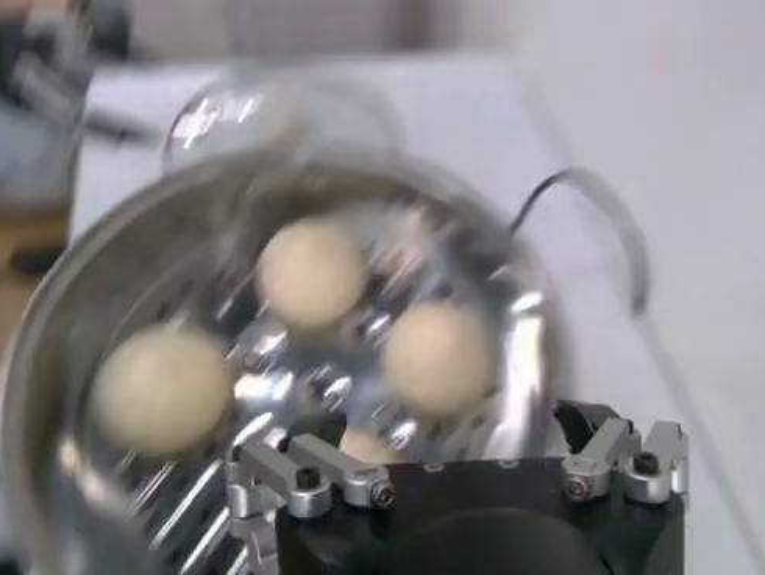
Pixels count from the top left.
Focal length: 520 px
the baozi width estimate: 8 cm
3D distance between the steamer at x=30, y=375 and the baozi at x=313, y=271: 16 cm
